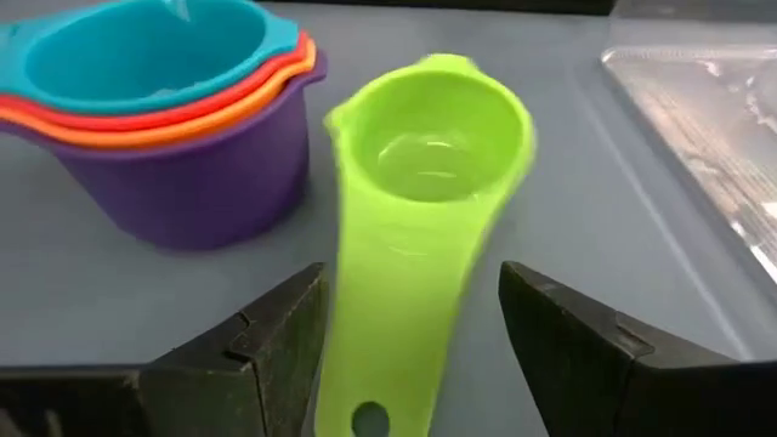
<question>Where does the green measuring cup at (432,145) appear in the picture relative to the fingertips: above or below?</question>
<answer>In the picture, the green measuring cup at (432,145) is above the fingertips.</answer>
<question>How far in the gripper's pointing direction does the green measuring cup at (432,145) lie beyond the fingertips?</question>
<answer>6.7 centimeters or so.</answer>
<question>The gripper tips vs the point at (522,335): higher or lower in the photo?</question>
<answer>In the photo, the gripper tips appear higher than the point at (522,335).</answer>
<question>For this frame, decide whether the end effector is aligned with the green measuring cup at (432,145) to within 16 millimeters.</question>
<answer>no</answer>
